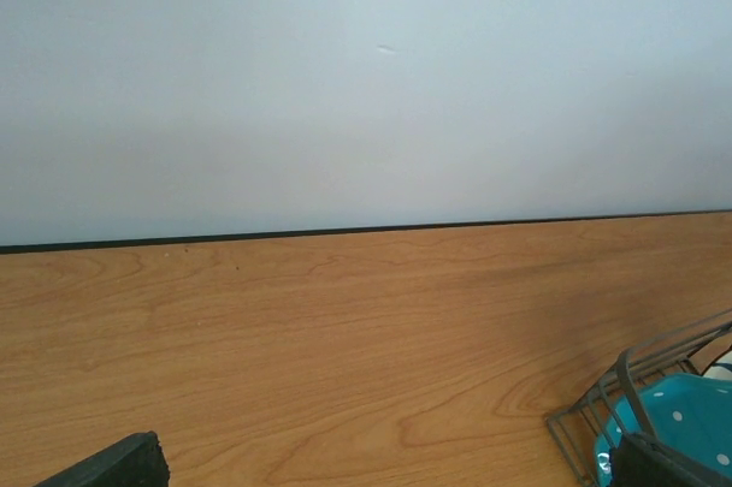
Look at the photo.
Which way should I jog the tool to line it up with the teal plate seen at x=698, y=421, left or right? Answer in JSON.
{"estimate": "right"}
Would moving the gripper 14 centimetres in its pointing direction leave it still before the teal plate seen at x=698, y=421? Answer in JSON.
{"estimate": true}
